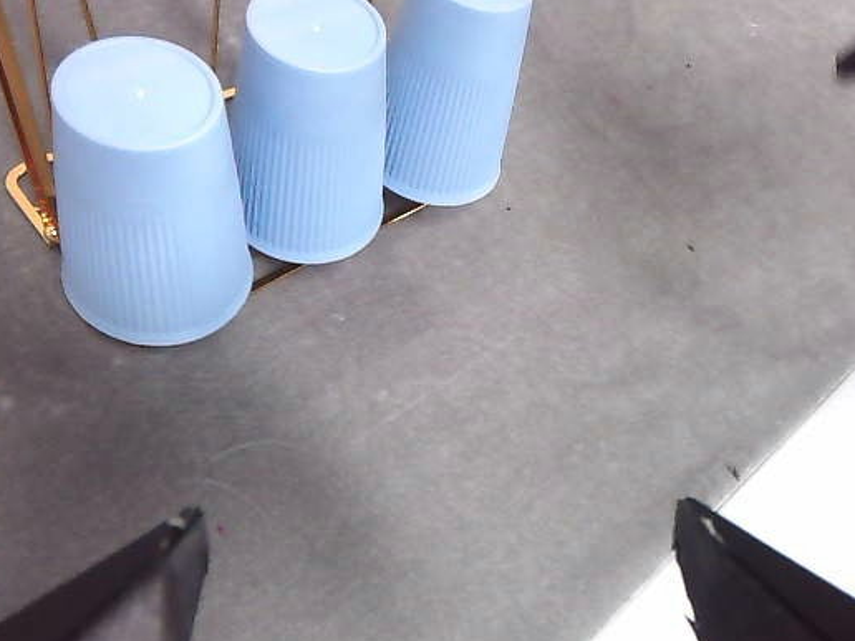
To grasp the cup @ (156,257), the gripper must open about 7 centimetres.
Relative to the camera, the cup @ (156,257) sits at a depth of 29 centimetres.
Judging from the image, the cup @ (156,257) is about 13 centimetres long.
